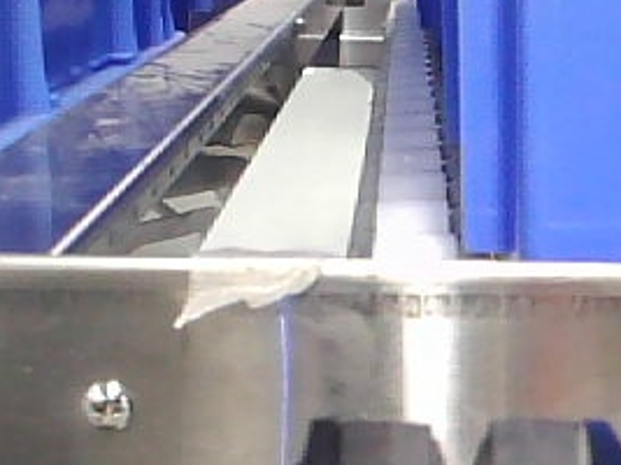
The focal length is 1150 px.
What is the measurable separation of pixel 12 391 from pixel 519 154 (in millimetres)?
105

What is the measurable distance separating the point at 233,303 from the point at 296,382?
19 mm

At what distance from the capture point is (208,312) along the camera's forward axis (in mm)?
216

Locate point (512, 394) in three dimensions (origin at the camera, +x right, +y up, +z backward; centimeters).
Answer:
(4.0, -3.2, -22.6)

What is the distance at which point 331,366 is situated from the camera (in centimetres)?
22.0

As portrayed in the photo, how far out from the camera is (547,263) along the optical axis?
8.44 inches

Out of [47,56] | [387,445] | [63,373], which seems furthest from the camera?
[47,56]

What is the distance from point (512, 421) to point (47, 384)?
0.132 m

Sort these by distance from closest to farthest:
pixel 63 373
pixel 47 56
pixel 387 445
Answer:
pixel 387 445
pixel 63 373
pixel 47 56

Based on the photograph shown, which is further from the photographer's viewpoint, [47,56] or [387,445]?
[47,56]

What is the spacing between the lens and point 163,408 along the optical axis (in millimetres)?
218

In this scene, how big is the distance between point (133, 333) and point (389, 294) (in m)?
0.048

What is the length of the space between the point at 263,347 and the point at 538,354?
5.5 centimetres

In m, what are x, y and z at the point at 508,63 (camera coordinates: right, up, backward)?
(0.040, 0.034, -0.231)

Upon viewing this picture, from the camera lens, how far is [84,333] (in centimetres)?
22.0

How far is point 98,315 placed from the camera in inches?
8.65

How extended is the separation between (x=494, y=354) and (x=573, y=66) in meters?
0.059

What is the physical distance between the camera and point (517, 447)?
10.2cm

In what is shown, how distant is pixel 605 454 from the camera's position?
0.332ft

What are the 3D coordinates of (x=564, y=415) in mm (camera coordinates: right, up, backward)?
(50, -36, -225)

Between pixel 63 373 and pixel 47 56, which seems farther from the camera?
pixel 47 56

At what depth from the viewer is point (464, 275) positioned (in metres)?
0.228

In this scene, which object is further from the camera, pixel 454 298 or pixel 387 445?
pixel 454 298
